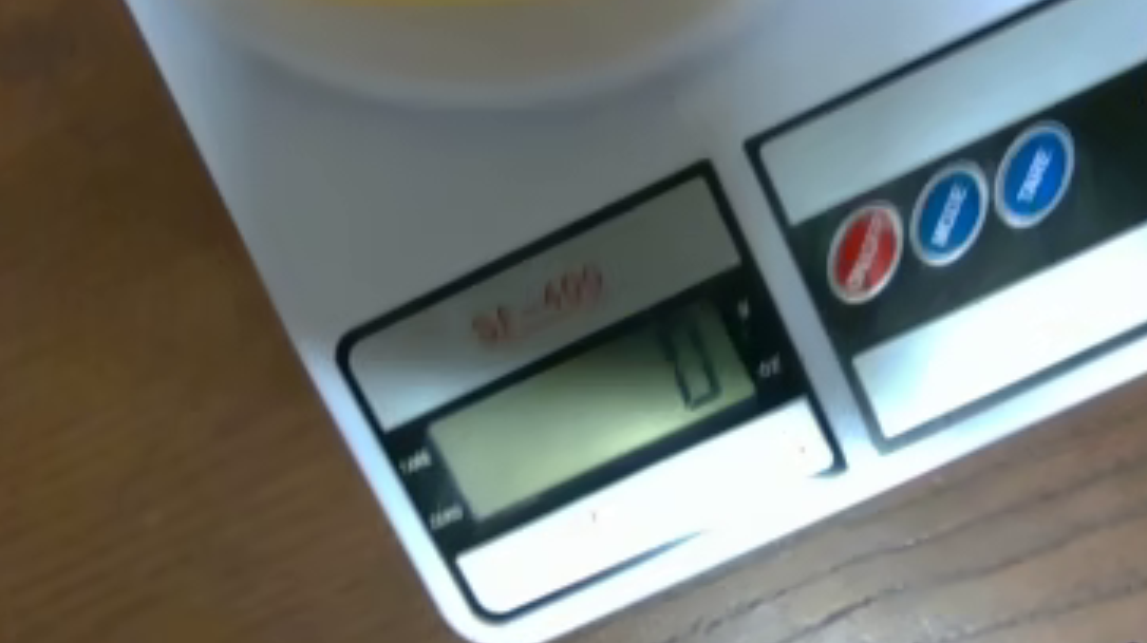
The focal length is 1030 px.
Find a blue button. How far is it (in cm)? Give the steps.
Location: (1037, 172)
Edges: (1011, 225), (1060, 126)
Size in pixels = √((1060 − 1011)² + (225 − 126)²) = 110 px
Physical size ≈ 1.7 cm
Depth = focal length × physical size ÷ size in pixels = 1030 × 1.7 ÷ 110 = 15.9 cm
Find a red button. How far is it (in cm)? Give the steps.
Location: (866, 235)
Edges: (865, 207), (865, 299)
Size in pixels = 299 − 207 = 92 px
Physical size ≈ 1.5 cm
Depth = focal length × physical size ÷ size in pixels = 1030 × 1.5 ÷ 92 = 16.8 cm
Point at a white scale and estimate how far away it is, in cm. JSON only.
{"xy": [676, 299], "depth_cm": 16.5}
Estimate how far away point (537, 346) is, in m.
0.166
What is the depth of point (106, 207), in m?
0.188
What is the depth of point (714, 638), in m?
0.190
